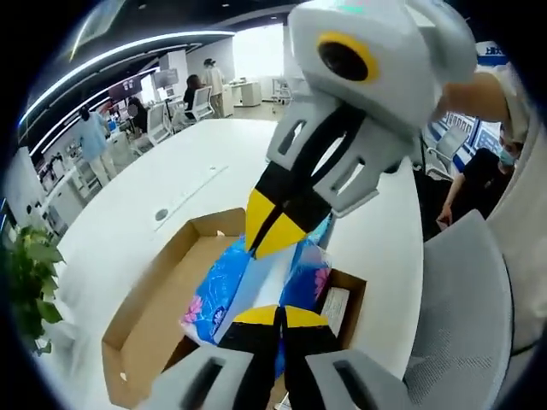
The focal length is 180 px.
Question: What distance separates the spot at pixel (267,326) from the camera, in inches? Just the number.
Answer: 3.1

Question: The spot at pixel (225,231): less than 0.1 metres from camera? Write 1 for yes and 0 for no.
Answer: 0

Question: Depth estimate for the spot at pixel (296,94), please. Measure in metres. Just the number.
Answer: 0.095

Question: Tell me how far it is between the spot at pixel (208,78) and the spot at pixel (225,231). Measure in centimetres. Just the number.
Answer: 318.5

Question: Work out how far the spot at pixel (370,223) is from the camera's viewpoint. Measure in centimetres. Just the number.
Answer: 35.3

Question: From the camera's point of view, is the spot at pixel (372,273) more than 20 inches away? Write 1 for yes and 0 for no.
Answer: 0

